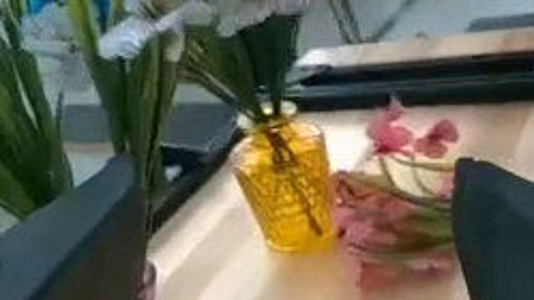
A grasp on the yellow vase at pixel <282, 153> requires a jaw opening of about 62 millimetres.
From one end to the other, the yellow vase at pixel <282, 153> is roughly 100 millimetres.
